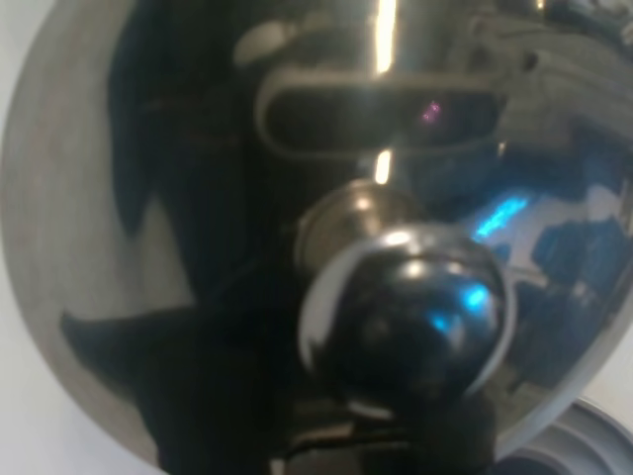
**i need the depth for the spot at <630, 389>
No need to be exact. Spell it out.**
two hundred thirty-seven millimetres

